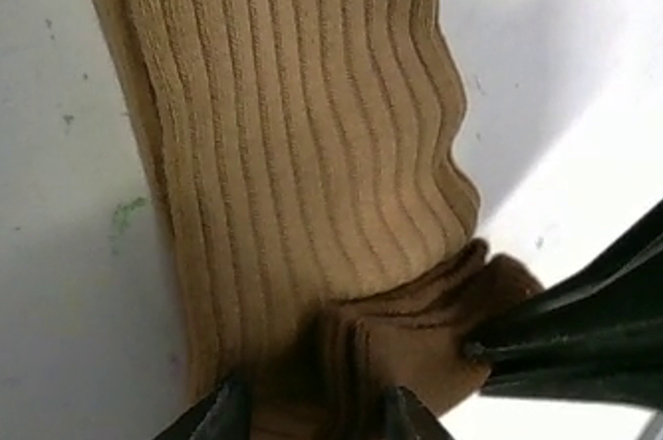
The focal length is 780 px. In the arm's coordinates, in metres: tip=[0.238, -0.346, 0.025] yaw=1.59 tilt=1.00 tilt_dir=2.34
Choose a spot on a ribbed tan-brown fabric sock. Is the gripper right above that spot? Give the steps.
Ribbed tan-brown fabric sock: at (286, 64)
Spot straight below the gripper: (284, 388)
Error right in the picture ≈ 0.005 m
Error up in the picture ≈ 0.062 m
Picture right, in the arm's axes = (cos(yaw), sin(yaw)) = (cos(1.59), sin(1.59)) = (-0.019, 1.000)
Picture up, in the arm's axes = (-sin(yaw), cos(yaw)) = (-1.000, -0.019)
Move = error right × picture right + error up × picture up = 0.005 × (-0.019, 1.000) + 0.062 × (-1.000, -0.019) = (-0.062, 0.004) m
New position = tip + move = (0.238, -0.346) + (-0.062, 0.004) = (0.176, -0.342) m
Length of the move = √((-0.062)² + 0.004²) = 0.062 m
Lined up (within 0.02 m)? 0.062 ≥ 0.02, so no
